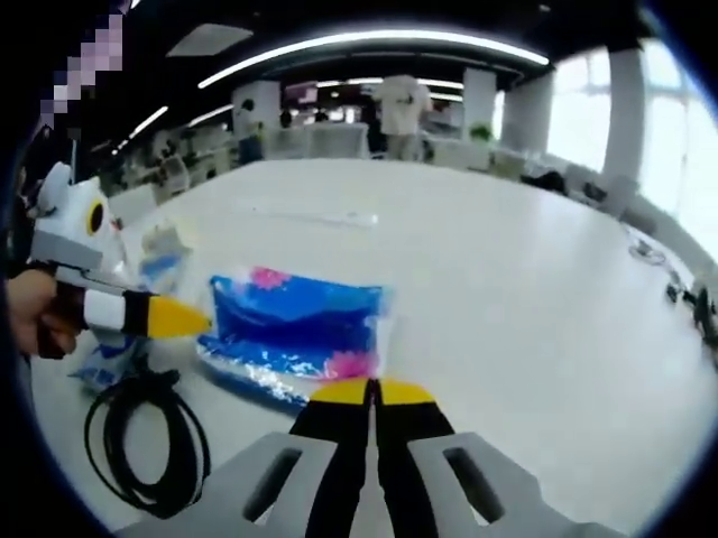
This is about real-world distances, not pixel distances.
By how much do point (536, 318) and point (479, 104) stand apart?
5.869 m

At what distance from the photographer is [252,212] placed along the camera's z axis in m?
0.398

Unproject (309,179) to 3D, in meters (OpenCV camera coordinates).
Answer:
(-0.160, -0.245, 0.576)

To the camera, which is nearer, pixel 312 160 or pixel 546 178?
pixel 312 160

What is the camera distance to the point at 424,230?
332 millimetres

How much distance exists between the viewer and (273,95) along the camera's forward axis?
406.8cm

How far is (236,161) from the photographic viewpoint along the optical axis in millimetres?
3306

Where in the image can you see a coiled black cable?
(146, 442)

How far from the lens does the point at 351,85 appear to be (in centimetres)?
248.3

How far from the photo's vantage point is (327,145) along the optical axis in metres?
1.421

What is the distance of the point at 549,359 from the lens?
0.150m

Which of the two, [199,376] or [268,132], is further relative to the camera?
[268,132]

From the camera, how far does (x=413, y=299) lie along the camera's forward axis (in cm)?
21.4

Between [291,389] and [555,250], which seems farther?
[555,250]

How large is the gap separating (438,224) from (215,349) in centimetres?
33.0

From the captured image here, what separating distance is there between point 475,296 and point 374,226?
179mm

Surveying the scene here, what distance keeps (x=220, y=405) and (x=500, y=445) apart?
0.604 feet

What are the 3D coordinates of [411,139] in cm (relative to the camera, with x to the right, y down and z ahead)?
(44.7, -145.7, 227.4)
